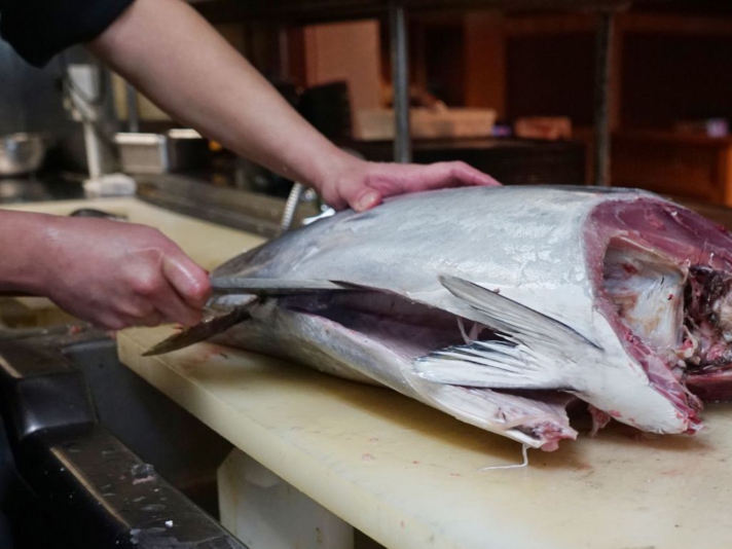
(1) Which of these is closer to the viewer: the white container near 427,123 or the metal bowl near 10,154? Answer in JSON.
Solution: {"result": "white container"}
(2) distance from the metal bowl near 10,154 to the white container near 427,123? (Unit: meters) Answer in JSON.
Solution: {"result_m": 1.65}
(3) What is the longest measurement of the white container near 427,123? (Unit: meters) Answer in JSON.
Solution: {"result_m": 0.34}
